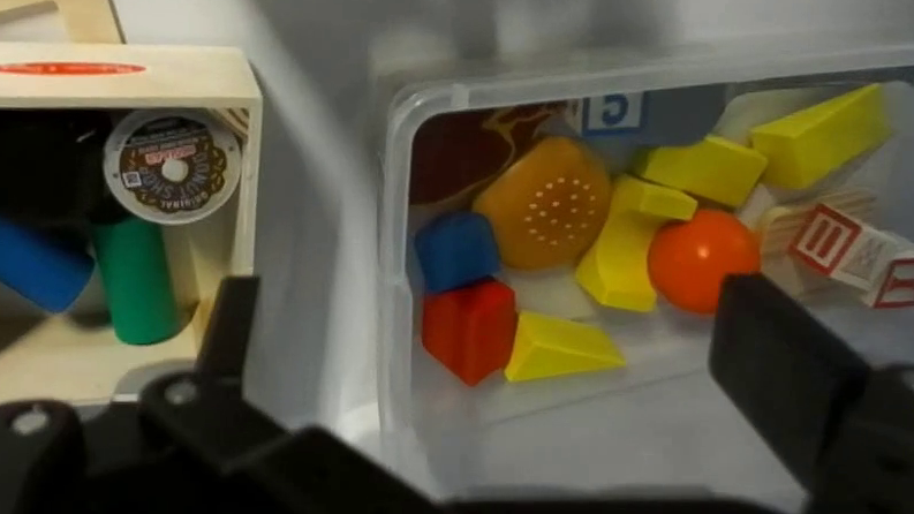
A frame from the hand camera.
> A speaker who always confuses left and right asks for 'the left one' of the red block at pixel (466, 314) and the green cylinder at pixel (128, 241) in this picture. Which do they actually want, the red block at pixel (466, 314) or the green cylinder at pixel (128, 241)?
The red block.
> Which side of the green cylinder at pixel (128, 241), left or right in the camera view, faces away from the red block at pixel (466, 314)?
Left.
